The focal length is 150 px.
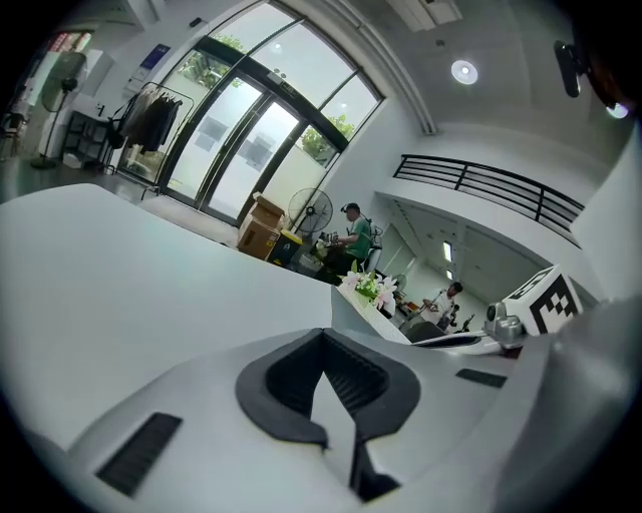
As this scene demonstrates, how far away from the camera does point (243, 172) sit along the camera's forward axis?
2.263m

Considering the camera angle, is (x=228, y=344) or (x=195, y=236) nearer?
(x=228, y=344)

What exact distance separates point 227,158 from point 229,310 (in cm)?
284.6

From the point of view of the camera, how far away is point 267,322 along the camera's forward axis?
0.825ft

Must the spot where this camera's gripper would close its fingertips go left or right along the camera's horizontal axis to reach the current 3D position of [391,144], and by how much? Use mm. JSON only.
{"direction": "right", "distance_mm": 1675}

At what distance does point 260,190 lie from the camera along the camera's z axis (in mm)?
2529

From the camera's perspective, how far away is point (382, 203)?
3.686m

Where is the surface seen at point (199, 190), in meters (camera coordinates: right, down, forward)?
(-2.056, -1.097, 2.018)

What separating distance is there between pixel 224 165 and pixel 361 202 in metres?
2.889

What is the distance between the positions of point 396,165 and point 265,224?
11.521ft

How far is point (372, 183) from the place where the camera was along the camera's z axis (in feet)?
10.678

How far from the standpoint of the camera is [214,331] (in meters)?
0.170

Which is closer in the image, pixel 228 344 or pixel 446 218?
pixel 228 344

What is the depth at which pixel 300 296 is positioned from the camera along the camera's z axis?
40.6 centimetres

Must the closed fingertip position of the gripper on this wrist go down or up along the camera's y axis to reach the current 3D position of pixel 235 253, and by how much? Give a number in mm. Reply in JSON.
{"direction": "up", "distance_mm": 59}

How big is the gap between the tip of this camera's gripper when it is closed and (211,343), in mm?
166

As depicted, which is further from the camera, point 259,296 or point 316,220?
point 316,220

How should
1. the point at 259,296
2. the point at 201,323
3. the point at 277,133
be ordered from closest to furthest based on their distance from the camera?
the point at 201,323
the point at 259,296
the point at 277,133

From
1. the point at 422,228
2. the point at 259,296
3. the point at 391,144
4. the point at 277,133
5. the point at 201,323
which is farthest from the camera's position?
the point at 422,228

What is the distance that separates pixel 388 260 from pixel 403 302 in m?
2.502

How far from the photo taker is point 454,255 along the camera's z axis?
3893 mm

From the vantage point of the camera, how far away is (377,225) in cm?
398.9

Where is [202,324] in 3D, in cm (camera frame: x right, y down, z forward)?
(-16.3, 9.4, 16.5)

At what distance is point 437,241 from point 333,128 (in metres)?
4.201

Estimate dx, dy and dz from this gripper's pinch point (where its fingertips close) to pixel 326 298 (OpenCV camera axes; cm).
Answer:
(0.8, 8.7, 38.3)

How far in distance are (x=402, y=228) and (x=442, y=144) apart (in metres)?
2.745

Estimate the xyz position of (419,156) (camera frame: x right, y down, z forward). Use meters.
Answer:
(2.354, -2.388, 2.872)
